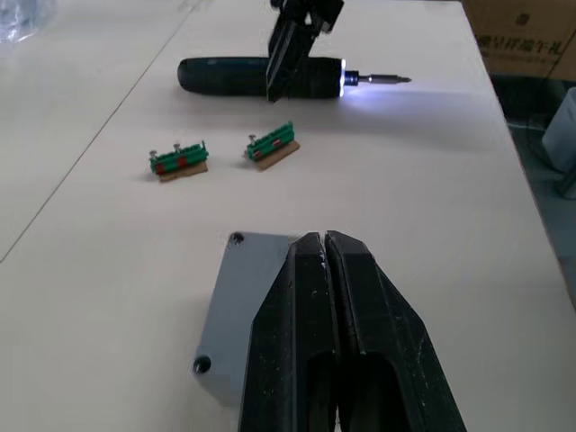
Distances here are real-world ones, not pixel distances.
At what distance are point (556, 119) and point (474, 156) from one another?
120.4 cm

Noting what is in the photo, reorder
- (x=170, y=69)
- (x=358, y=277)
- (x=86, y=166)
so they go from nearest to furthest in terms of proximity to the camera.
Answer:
(x=358, y=277), (x=86, y=166), (x=170, y=69)

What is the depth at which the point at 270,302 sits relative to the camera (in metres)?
0.068

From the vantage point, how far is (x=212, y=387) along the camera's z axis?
0.157 metres

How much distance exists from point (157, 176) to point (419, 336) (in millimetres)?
288

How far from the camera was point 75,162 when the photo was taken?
1.070ft

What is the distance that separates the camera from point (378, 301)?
0.066 meters

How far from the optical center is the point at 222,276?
0.600ft

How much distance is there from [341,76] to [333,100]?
0.085 feet

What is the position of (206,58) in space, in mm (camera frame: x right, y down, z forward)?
(-85, -163, 364)

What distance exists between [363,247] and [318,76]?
0.986 feet

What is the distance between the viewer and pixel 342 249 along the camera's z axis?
79mm

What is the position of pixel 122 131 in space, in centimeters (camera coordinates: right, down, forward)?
(-16.6, -8.4, 35.1)

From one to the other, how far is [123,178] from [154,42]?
25.1 centimetres

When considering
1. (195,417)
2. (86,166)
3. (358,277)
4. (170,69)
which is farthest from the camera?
(170,69)

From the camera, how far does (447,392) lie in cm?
5.5

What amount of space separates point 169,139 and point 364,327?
1.053 ft

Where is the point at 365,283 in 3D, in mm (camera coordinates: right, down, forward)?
(15, 13, 69)

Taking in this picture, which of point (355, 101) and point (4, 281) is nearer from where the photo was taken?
point (4, 281)

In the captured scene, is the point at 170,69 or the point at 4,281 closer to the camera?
the point at 4,281

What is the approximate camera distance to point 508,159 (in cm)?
30.6

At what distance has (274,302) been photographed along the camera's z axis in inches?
2.68
